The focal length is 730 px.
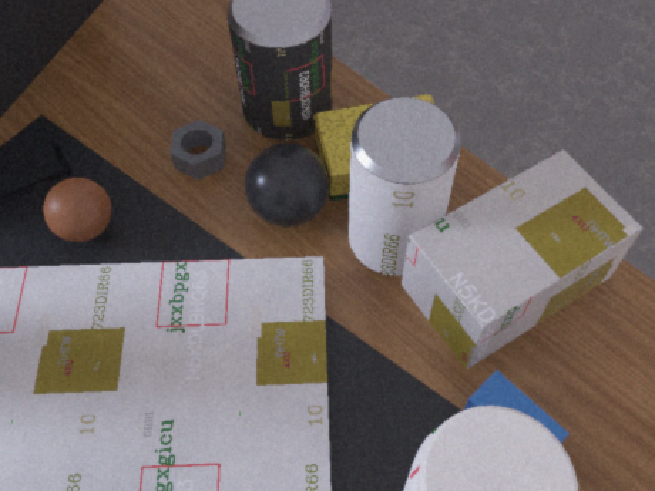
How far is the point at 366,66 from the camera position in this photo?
5.538ft

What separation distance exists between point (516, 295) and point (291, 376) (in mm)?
149

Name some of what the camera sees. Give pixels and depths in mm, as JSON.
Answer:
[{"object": "book", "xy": [135, 393], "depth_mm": 460}, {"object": "nut", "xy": [194, 140], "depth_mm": 576}, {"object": "can", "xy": [282, 54], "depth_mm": 498}]

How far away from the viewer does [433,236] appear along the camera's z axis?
1.503ft

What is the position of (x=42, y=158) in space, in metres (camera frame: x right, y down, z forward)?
(-0.226, -0.069, 0.579)

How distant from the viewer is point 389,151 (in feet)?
1.397

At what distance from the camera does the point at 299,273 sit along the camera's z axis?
50.1cm

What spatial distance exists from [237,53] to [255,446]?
0.889 ft

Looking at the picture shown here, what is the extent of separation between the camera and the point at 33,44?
0.606m

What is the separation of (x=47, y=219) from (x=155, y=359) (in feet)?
0.431

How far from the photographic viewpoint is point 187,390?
0.460 metres

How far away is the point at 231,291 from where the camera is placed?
1.623 feet

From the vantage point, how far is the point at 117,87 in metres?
0.617

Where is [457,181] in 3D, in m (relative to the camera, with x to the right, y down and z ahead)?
(0.101, -0.050, 0.563)
